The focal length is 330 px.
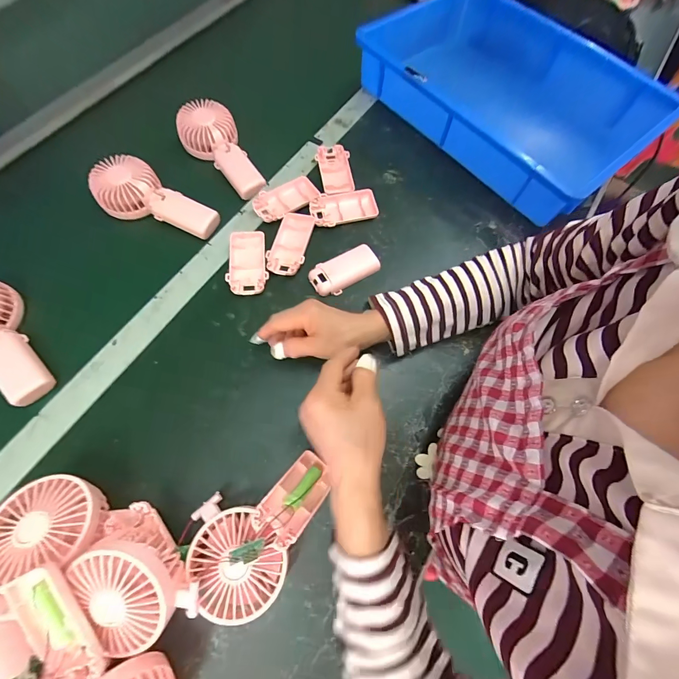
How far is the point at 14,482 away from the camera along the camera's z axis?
0.35 m

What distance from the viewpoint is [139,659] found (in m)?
0.27

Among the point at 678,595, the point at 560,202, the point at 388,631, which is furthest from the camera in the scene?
the point at 560,202

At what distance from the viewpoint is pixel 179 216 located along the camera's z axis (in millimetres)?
481

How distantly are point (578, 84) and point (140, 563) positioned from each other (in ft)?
3.47

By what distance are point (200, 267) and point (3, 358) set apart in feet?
0.80

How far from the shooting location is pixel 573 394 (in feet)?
0.71

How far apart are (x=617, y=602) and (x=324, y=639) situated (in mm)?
284

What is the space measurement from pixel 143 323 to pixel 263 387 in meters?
0.18

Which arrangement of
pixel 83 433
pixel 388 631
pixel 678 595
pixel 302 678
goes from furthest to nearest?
1. pixel 83 433
2. pixel 302 678
3. pixel 388 631
4. pixel 678 595

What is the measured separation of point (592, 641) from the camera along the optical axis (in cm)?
14.1

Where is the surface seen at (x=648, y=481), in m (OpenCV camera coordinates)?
(0.119, 0.055, 0.127)

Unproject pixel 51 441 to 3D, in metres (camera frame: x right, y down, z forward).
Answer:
(-0.318, 0.113, 0.366)

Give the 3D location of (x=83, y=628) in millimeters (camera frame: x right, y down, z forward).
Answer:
(-195, 219, 252)

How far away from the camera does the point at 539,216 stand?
0.49 m

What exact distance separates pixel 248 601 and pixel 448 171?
621 mm

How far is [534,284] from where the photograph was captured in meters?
0.35

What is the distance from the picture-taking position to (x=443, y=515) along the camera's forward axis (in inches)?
9.68

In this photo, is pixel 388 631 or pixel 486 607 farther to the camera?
pixel 388 631

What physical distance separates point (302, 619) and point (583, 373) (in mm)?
330

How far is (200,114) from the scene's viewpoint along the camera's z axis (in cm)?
53.1

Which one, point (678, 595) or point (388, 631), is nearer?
point (678, 595)

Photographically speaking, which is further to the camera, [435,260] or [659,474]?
[435,260]
